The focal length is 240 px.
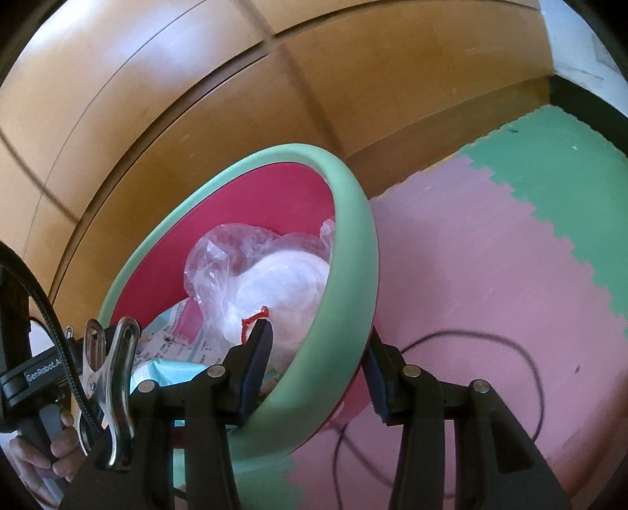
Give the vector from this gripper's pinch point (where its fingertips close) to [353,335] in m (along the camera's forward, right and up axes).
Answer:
(-0.042, 0.014, 0.010)

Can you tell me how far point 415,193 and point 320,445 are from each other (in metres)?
0.442

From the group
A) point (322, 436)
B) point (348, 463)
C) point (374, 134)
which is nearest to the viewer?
point (348, 463)

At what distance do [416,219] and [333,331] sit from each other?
0.356 m

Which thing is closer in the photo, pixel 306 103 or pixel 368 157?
pixel 306 103

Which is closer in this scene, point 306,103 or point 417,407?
point 417,407

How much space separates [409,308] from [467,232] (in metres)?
0.153

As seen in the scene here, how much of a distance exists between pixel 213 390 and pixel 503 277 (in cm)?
35.2

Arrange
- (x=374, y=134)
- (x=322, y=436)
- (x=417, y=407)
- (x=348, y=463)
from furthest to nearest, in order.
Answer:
(x=374, y=134) > (x=322, y=436) > (x=348, y=463) > (x=417, y=407)

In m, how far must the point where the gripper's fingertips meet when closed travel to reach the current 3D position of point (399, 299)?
0.232

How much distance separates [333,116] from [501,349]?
36.6 cm

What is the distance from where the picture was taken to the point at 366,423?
252 millimetres

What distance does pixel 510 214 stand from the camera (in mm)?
290

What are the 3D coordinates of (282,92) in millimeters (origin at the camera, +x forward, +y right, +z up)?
(237, -36, 204)

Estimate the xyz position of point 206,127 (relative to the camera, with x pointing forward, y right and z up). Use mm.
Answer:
(239, -128, 164)

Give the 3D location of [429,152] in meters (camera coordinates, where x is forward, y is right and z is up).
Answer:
(0.373, 0.212, 0.202)

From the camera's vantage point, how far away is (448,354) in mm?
252

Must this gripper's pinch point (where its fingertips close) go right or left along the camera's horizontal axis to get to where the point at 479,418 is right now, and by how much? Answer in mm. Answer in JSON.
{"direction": "right", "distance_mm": 49}

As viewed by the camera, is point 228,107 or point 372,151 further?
point 372,151

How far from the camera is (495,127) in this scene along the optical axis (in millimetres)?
356

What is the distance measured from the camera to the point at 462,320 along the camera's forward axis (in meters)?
0.264

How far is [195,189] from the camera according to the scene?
29.0cm

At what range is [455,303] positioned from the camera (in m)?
0.281

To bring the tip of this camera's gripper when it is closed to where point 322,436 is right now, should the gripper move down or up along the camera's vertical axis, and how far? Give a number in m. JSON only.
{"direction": "down", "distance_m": 0.195}

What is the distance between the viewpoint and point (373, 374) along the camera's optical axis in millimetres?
83

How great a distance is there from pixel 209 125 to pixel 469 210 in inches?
15.90

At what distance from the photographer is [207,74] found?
0.634 ft
